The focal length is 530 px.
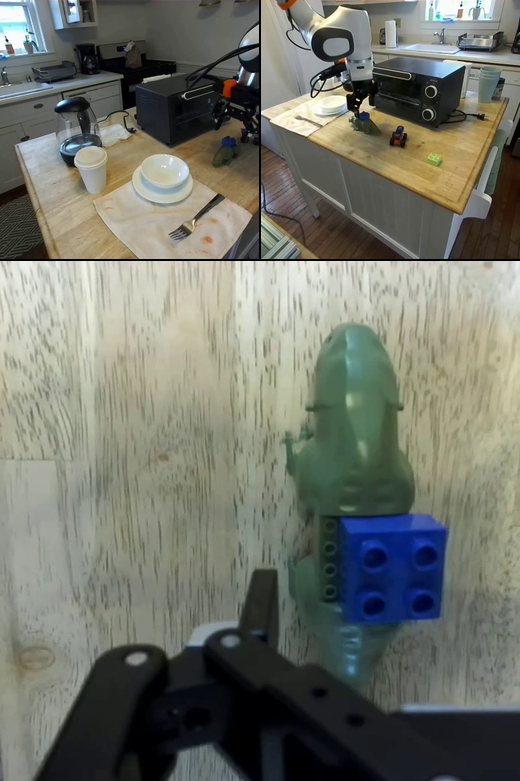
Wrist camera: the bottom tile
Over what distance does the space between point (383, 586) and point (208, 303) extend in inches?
5.20

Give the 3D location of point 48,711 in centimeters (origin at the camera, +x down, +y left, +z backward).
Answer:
(8.7, 9.5, -25.2)

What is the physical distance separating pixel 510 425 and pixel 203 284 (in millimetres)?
145

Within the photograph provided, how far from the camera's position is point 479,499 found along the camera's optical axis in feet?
0.776

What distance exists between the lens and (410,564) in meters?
0.164

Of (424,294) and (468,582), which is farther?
(468,582)

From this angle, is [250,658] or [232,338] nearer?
[250,658]

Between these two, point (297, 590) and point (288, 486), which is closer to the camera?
point (297, 590)

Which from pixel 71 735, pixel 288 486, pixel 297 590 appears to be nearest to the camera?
pixel 71 735

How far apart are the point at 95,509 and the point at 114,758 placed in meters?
0.160

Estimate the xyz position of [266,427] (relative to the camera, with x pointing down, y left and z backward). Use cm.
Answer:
(-4.0, -0.3, -22.6)

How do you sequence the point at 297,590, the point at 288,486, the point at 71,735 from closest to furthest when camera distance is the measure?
the point at 71,735, the point at 297,590, the point at 288,486

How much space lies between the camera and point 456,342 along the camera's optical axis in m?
0.221

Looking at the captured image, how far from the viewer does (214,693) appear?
11.5 cm

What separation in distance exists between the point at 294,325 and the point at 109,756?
7.11 inches

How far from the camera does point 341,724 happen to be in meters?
0.082

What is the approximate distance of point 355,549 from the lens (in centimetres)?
16.6

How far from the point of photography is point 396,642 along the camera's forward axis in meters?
0.250

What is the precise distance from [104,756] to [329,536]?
0.371 feet

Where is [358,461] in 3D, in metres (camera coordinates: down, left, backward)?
(-0.020, -0.033, -0.176)

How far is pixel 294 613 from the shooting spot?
0.246 metres

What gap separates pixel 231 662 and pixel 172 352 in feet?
0.489

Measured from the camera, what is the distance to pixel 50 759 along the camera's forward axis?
0.285 feet
